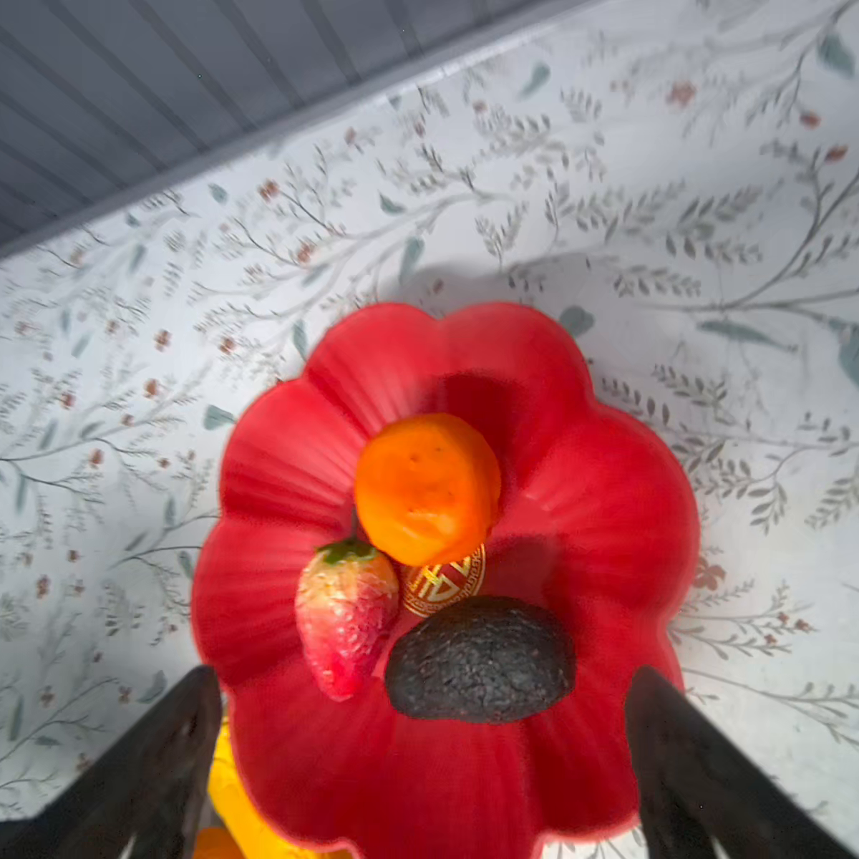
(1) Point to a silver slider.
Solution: Silver slider not visible
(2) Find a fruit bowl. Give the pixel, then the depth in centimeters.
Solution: (587, 477), 22.9 centimetres
